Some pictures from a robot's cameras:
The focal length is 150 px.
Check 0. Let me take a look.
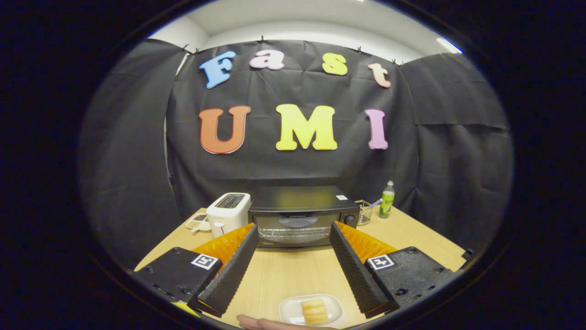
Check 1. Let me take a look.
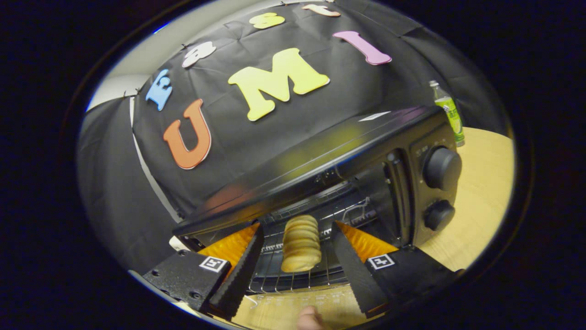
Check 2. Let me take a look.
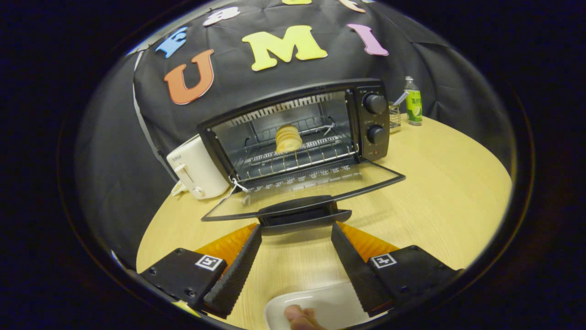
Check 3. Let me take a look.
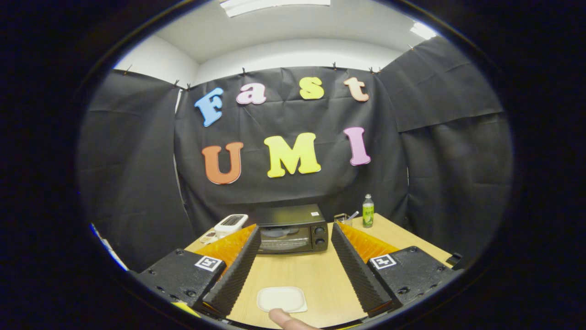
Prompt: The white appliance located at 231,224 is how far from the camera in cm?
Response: 58.5 cm, roughly.

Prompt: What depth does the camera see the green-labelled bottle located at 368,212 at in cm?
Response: Approximately 65.4 cm.

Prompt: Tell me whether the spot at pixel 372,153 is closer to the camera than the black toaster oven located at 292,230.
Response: Nope

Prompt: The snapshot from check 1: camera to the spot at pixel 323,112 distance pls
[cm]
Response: About 45.6 cm.

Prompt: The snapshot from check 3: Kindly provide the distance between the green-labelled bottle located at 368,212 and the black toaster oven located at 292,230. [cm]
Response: Close to 40.1 cm.

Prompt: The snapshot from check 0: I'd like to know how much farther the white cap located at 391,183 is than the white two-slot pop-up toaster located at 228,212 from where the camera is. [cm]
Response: 17.5 cm, approximately.

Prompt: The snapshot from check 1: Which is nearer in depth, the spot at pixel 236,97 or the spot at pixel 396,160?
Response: I'd say the spot at pixel 396,160.

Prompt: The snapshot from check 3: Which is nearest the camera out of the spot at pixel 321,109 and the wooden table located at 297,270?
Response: The wooden table located at 297,270 is closer.

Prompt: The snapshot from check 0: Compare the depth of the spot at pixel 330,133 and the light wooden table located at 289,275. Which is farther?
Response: The spot at pixel 330,133.

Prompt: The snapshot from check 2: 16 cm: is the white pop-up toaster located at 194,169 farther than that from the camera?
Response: Yep

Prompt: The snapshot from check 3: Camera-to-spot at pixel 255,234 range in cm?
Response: 12.6 cm.

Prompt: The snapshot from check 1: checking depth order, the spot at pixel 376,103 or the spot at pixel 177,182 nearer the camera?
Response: The spot at pixel 376,103 is closer.

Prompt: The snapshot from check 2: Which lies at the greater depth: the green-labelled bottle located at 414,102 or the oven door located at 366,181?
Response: The green-labelled bottle is deeper.

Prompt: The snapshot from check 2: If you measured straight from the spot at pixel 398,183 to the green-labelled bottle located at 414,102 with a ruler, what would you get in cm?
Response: It comes to 35.3 cm.

